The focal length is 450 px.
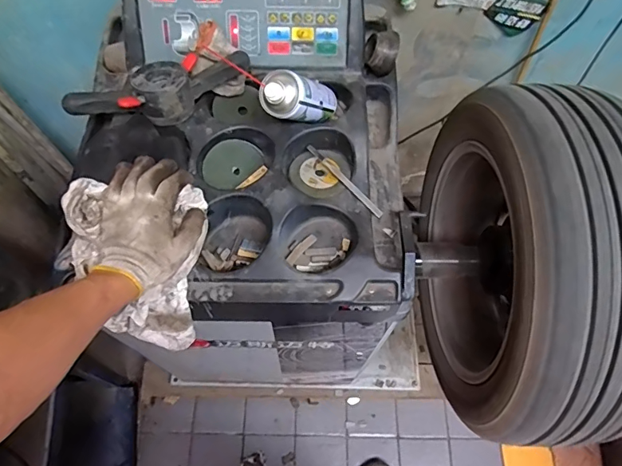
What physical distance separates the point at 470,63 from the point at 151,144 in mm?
902

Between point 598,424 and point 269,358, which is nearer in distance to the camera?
point 598,424

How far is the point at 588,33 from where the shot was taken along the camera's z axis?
111.1cm

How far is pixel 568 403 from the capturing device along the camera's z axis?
0.587 meters

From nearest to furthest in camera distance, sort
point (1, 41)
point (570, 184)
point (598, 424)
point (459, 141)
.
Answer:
point (570, 184), point (598, 424), point (459, 141), point (1, 41)

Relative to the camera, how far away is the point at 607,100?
66.4 centimetres

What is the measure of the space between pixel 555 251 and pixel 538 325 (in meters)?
0.094

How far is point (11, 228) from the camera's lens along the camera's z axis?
1050 millimetres

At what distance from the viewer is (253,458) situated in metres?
1.338

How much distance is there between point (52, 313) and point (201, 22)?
0.532 m

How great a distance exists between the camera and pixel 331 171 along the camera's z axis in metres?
0.710

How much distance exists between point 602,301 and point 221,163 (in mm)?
555

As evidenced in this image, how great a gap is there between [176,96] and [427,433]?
1.207m

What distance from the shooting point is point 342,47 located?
761 millimetres

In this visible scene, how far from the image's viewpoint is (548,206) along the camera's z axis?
22.14 inches

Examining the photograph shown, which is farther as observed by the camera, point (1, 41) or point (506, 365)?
point (1, 41)

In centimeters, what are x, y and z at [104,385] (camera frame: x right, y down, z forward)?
(-59.6, 44.0, 130.3)

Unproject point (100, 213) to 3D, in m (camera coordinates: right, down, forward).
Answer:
(-0.282, -0.026, 0.605)

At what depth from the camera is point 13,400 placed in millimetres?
361

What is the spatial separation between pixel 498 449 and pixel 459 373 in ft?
2.325

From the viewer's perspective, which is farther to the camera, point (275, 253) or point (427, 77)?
point (427, 77)

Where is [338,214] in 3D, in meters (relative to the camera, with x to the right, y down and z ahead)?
(0.042, -0.029, 0.695)

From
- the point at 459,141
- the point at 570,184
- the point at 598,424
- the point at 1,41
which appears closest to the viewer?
the point at 570,184
